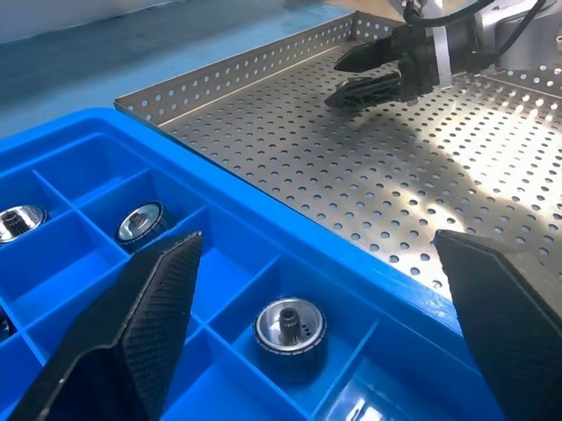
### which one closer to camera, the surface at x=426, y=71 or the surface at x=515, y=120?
surface at x=426, y=71

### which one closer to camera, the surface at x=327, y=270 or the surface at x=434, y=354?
surface at x=434, y=354

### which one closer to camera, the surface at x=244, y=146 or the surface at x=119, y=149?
surface at x=119, y=149

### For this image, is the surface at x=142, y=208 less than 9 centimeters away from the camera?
no

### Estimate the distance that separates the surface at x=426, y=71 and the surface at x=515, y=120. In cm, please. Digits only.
13.5

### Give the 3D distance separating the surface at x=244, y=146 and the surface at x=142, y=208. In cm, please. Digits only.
13.3

